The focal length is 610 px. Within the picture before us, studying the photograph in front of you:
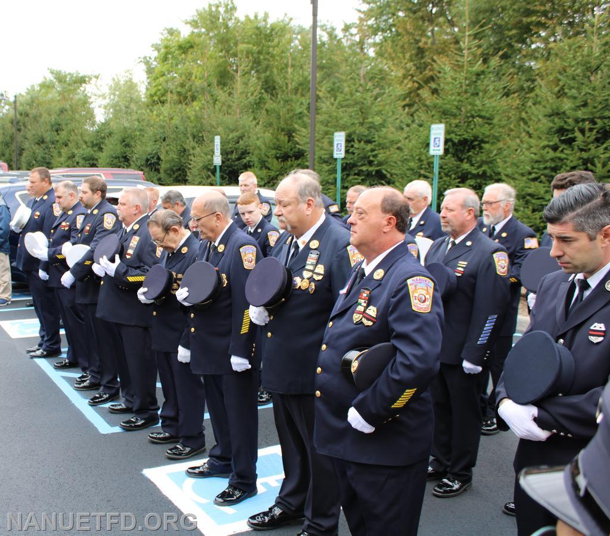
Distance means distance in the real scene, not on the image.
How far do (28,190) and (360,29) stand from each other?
20763mm

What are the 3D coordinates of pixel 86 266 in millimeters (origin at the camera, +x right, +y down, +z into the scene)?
(-2281, -12, 6320)

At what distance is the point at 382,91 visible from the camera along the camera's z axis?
49.8 ft

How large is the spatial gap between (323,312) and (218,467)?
1.79 m

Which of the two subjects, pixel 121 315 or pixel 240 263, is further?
pixel 121 315

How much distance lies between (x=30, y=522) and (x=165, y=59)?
4996cm

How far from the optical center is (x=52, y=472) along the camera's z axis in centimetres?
471

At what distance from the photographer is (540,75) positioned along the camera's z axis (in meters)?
20.3

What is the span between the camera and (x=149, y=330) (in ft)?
18.7

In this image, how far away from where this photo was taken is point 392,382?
2.63 m

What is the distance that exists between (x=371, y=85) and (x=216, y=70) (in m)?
27.3

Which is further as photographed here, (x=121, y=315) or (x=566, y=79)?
(x=566, y=79)

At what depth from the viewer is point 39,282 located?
805cm

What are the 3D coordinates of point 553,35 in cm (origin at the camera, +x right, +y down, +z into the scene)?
(872, -817, 2133)

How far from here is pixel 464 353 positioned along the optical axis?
169 inches

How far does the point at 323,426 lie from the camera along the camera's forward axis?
2986 millimetres

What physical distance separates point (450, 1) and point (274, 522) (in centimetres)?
2765

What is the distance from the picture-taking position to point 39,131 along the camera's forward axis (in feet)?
143

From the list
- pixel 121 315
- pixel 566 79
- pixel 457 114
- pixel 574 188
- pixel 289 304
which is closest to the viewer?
pixel 574 188

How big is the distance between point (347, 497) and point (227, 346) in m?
1.65

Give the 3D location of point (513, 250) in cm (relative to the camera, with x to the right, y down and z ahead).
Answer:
(213, -18, 620)

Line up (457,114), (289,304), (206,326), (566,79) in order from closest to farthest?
(289,304)
(206,326)
(566,79)
(457,114)

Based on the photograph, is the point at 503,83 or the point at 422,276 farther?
the point at 503,83
